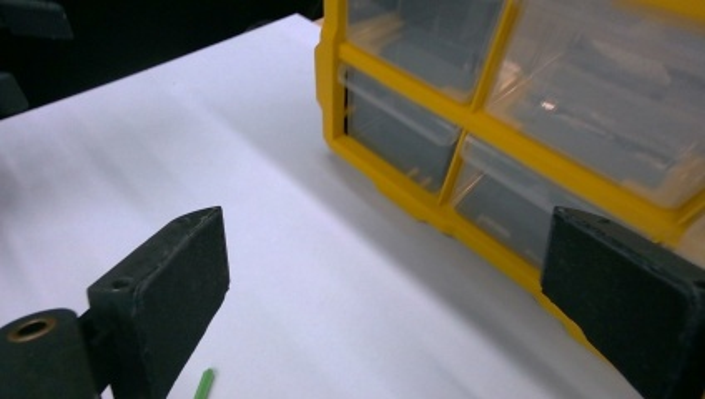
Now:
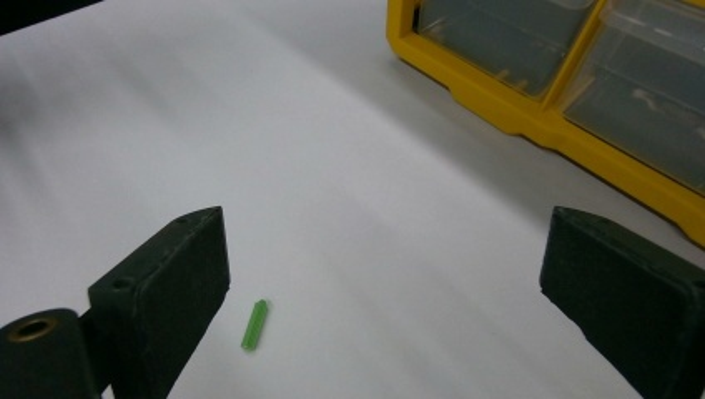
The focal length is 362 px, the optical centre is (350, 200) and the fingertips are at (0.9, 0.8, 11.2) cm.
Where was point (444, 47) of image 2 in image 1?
[368, 149]
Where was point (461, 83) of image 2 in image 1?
[380, 180]
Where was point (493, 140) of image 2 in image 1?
[406, 225]
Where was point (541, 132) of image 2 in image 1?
[439, 221]
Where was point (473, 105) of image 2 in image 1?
[390, 196]
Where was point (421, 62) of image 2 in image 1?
[350, 160]
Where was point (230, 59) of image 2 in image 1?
[193, 150]
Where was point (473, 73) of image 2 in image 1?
[389, 172]
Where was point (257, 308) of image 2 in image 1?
[205, 376]
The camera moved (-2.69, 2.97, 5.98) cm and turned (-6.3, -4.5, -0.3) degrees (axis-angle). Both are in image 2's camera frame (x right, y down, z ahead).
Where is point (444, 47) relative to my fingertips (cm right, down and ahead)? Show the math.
In image 1: (368, 149)
Lens distortion: small
Without the rotation = (368, 149) rotated by (6.3, 4.5, 0.3) degrees = (398, 107)
Disparity in y = 107 - 47 = 60 px
Pixels from centre = 107 - 200 = -93 px
Depth = (focal length · move down - pixels from centre · move ahead) / disparity = (362 · 2.97 - (-93) · 5.98) / 60 = (1075.14 - (-556.14)) / 60 = 1631.28 / 60 = 27.2 cm
Right of the camera = (x - centre x) · depth / focal length = (444 - 350) · 27.2 / 362 = 7.1 cm
Down from the camera = (y - centre y) · depth / focal length = (47 - 200) · 27.2 / 362 = -11.5 cm
Offset = (right, down, depth) - fingertips = (7.1, -11.5, 27.2) - (0.9, 0.8, 11.2) = (6.2, -12.3, 16.0) cm
Is that point where the fingertips would close? no
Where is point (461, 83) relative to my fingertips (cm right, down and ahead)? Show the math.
In image 1: (380, 180)
Lens distortion: small
Without the rotation = (380, 180) rotated by (6.3, 4.5, 0.3) degrees = (410, 139)
Disparity in y = 139 - 83 = 56 px
Pixels from centre = 139 - 200 = -61 px
Depth = (focal length · move down - pixels from centre · move ahead) / disparity = (362 · 2.97 - (-61) · 5.98) / 56 = (1075.14 - (-364.78)) / 56 = 1439.92 / 56 = 25.7 cm
Right of the camera = (x - centre x) · depth / focal length = (461 - 350) · 25.7 / 362 = 7.9 cm
Down from the camera = (y - centre y) · depth / focal length = (83 - 200) · 25.7 / 362 = -8.3 cm
Offset = (right, down, depth) - fingertips = (7.9, -8.3, 25.7) - (0.9, 0.8, 11.2) = (7.0, -9.1, 14.5) cm
Is that point where the fingertips would close? no
